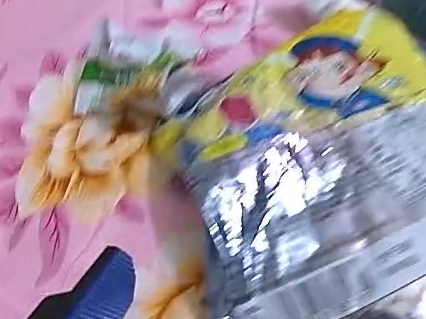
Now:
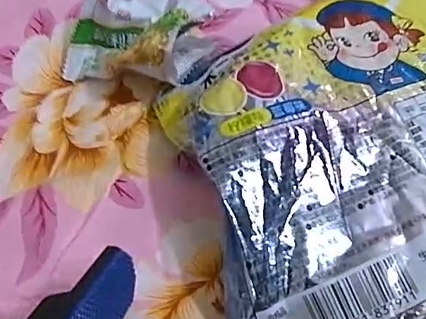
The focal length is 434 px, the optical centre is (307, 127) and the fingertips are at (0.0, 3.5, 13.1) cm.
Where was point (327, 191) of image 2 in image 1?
[296, 203]
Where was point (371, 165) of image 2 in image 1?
[336, 180]
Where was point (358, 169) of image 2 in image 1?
[325, 184]
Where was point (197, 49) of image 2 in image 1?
[188, 84]
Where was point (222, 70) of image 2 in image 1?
[208, 102]
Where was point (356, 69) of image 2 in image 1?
[324, 96]
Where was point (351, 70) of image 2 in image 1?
[320, 98]
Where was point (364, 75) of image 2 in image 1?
[331, 102]
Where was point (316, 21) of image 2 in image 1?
[290, 55]
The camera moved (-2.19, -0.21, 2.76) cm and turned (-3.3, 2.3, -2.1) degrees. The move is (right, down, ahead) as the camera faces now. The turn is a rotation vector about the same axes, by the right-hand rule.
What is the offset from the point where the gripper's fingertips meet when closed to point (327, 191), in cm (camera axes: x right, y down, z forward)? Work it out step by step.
In image 1: (296, 203)
Lens distortion: small
Corrected for the turn = (296, 203) rotated by (3.3, -2.3, 2.1) degrees = (276, 177)
Shift in x = 276 − 327 = -51 px
Pixels from centre = 276 − 307 = -31 px
Depth = (focal length × move right − pixels from centre × move ahead) / shift = (434 × (-2.19) − (-31) × 2.76) / (-51) = (-950.46 − (-85.56)) / (-51) = -864.9 / (-51) = 17.0 cm
Right of the camera = (x − centre x) × depth / focal length = (327 − 307) × 17.0 / 434 = 0.8 cm
Down from the camera = (y − centre y) × depth / focal length = (191 − 127) × 17.0 / 434 = 2.5 cm
From the fingertips = (right, down, depth) − fingertips = (0.8, 2.5, 17.0) − (0.0, 3.5, 13.1) = (0.8, -1.0, 3.9) cm
Would closing now pinch that exact spot? no
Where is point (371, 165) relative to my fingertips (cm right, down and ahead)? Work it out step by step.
In image 1: (336, 180)
Lens distortion: small
Corrected for the turn = (336, 180) rotated by (3.3, -2.3, 2.1) degrees = (317, 155)
Shift in x = 317 − 371 = -54 px
Pixels from centre = 317 − 307 = 10 px
Depth = (focal length × move right − pixels from centre × move ahead) / shift = (434 × (-2.19) − 10 × 2.76) / (-54) = (-950.46 − 27.6) / (-54) = -978.06 / (-54) = 18.1 cm
Right of the camera = (x − centre x) × depth / focal length = (371 − 307) × 18.1 / 434 = 2.7 cm
Down from the camera = (y − centre y) × depth / focal length = (165 − 127) × 18.1 / 434 = 1.6 cm
From the fingertips = (right, down, depth) − fingertips = (2.7, 1.6, 18.1) − (0.0, 3.5, 13.1) = (2.7, -1.9, 5.0) cm
Would closing now pinch that exact spot? no
